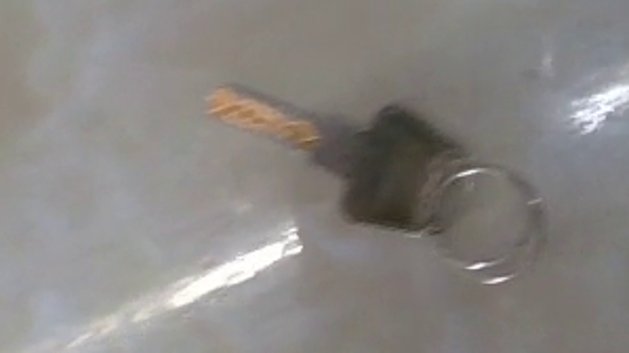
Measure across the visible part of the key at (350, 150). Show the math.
True span ~ 6.9 cm
Endpoints: (221, 86), (539, 245)
Apparent span = sqrt((539 - 221)**2 + (245 - 86)**2) = 356 px
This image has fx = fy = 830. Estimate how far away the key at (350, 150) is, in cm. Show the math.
Depth = focal length * true span / apparent span = 830 * 6.9 / 356 = 16.1 cm
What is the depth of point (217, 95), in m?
0.16
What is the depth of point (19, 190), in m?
0.18
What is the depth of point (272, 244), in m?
0.17
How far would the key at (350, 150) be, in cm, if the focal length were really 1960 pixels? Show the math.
Depth = focal length * true span / apparent span = 1960 * 6.9 / 356 = 38.0 cm
